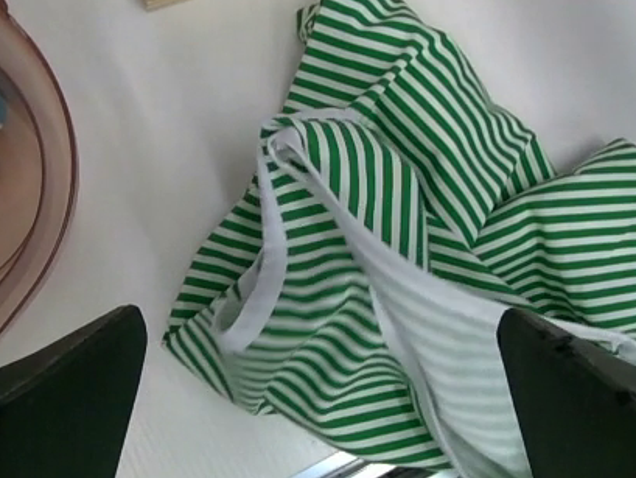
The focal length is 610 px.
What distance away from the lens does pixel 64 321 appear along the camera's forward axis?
353 millimetres

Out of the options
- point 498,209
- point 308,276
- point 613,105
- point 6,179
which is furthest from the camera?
point 613,105

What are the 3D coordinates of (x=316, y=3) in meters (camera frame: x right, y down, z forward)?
(-0.001, -0.157, 0.407)

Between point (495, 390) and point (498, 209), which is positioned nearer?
point (495, 390)

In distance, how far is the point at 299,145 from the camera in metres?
0.308

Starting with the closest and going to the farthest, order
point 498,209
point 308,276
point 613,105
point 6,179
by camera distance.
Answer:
point 308,276
point 6,179
point 498,209
point 613,105

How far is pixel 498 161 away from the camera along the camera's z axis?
37.7 cm

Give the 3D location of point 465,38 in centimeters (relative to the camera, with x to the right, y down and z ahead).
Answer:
(10.3, -14.0, 42.2)

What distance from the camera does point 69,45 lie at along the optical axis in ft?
1.235

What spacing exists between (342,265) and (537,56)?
0.232m

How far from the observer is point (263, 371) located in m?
0.327

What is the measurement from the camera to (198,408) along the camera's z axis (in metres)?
0.358

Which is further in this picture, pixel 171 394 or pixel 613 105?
pixel 613 105

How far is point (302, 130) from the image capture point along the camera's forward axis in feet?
1.033

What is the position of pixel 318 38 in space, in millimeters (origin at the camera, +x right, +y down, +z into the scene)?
(0, -121, 368)

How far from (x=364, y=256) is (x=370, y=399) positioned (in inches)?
3.37

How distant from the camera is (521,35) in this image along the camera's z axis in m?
0.429

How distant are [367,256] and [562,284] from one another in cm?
14.6

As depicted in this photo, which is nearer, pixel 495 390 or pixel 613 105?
pixel 495 390

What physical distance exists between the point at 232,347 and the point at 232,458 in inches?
3.06

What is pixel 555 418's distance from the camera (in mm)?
114

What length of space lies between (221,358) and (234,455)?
64mm

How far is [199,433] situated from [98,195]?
0.504 feet
